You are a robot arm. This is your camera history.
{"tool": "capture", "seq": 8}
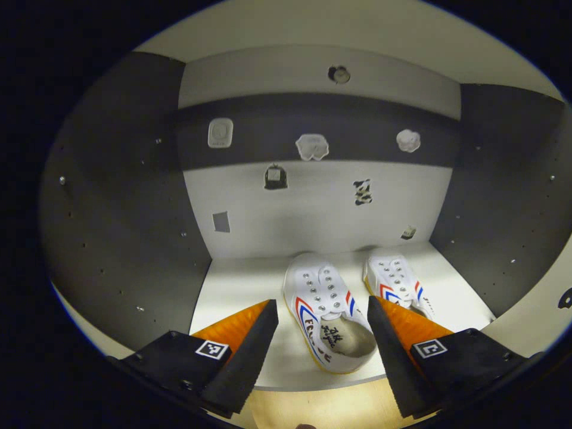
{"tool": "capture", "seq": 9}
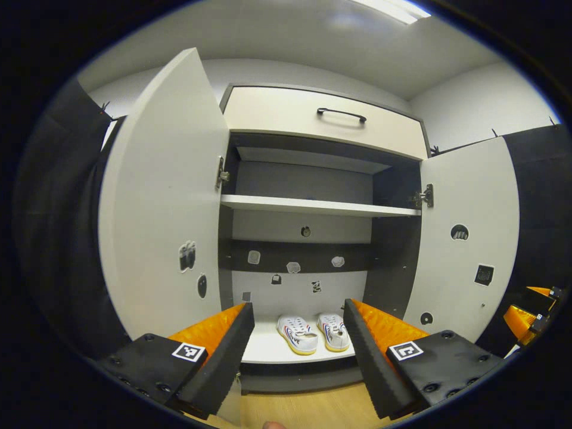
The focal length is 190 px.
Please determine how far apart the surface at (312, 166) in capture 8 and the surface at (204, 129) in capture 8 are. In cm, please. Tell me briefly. Just about 17.7 centimeters.
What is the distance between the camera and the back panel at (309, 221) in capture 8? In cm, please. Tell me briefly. Maybe 33.5 centimeters.
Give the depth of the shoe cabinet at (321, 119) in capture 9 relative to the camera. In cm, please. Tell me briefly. That's 38.2 centimeters.
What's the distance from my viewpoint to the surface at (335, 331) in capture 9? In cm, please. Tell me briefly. Somewhere near 45.5 centimeters.
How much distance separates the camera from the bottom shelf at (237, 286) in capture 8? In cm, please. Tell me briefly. I'd estimate 30.5 centimeters.
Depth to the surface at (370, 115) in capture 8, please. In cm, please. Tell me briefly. Somewhere near 22.9 centimeters.
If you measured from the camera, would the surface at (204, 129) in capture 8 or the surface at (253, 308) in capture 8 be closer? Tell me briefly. The surface at (253, 308) in capture 8, by the look of it.
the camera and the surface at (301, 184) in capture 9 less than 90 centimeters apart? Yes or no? Yes.
